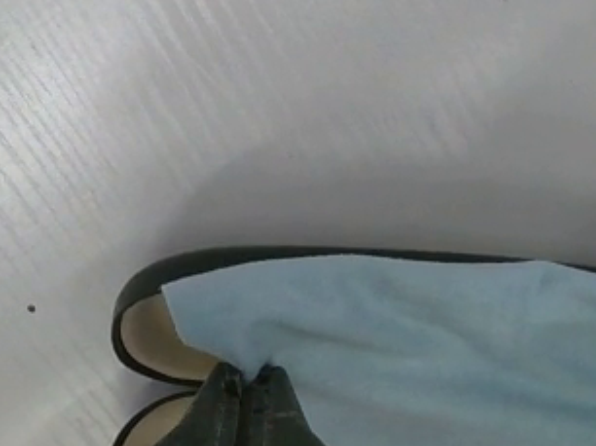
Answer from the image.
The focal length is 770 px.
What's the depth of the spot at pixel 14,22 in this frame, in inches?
6.6 inches
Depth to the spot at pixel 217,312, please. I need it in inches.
5.5 inches
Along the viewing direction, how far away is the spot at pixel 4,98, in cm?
17.2 centimeters
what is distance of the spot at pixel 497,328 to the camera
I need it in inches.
6.4 inches
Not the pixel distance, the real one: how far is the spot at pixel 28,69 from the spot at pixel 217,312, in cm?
7.5 centimeters
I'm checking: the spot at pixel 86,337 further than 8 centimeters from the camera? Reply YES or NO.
YES
